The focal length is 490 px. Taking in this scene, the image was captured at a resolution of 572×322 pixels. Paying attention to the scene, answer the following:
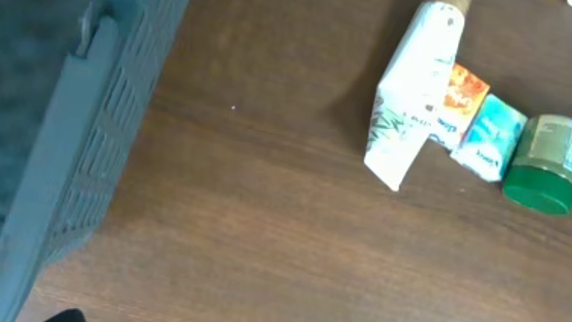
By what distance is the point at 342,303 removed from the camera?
46.6cm

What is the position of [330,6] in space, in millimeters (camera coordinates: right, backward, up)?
(46, -503, 158)

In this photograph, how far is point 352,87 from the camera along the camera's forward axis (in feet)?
1.621

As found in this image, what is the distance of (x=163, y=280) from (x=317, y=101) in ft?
0.722

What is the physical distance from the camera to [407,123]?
451 millimetres

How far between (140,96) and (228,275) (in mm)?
180

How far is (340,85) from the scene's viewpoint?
493 mm

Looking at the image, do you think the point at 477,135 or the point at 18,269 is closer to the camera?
the point at 18,269

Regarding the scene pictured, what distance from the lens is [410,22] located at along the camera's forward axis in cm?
51.1

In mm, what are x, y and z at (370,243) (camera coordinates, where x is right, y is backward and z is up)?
(84, -476, -81)

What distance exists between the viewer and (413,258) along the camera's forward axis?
47.9 centimetres

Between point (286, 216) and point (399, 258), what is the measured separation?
0.394 ft

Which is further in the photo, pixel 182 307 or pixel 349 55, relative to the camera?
pixel 349 55

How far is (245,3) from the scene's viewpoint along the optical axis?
49.3 centimetres

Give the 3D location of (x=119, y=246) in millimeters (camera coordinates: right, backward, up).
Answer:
(-146, -452, -76)

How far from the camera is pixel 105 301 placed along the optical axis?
44.6 cm

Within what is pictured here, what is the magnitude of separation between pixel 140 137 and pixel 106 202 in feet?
0.222

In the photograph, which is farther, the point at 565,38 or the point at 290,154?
the point at 565,38

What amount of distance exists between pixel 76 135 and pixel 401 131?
31.0cm

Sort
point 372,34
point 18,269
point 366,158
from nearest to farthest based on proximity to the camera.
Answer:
point 18,269
point 366,158
point 372,34

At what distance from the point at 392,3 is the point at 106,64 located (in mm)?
380

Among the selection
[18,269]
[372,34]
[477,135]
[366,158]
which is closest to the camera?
[18,269]

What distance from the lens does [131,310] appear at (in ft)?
1.468
